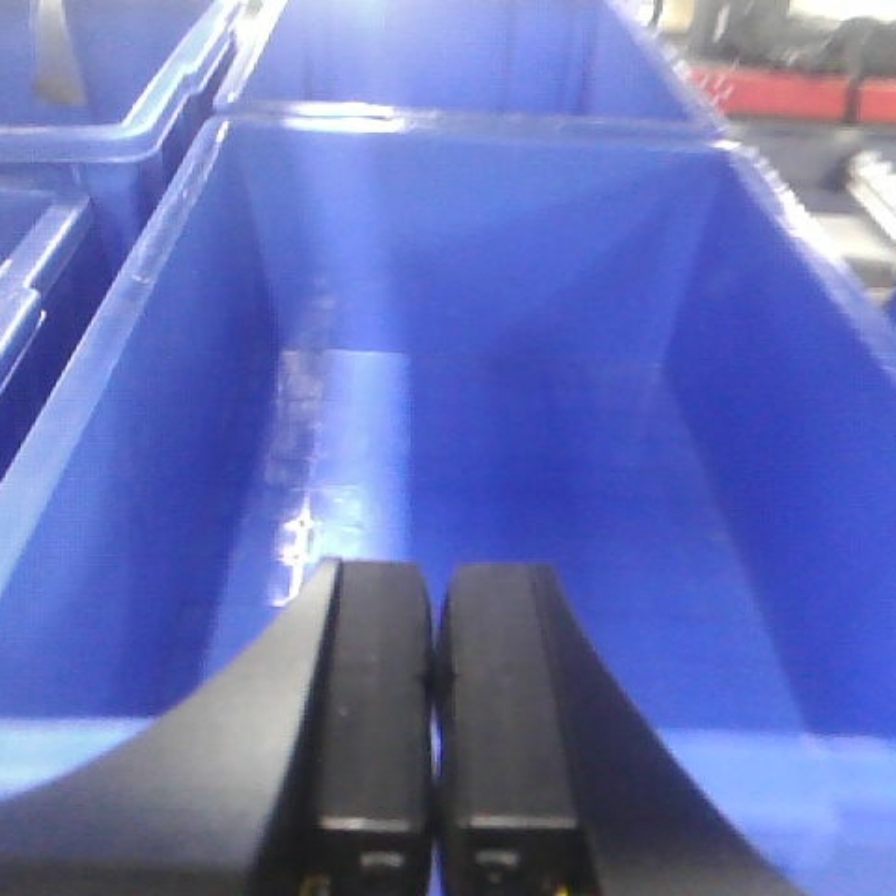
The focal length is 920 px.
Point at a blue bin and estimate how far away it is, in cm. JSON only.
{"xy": [529, 56], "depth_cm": 99.6}
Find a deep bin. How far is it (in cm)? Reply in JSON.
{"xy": [437, 340], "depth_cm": 65.9}
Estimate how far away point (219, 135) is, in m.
0.563
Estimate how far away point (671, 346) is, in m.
0.653
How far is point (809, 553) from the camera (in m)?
0.442
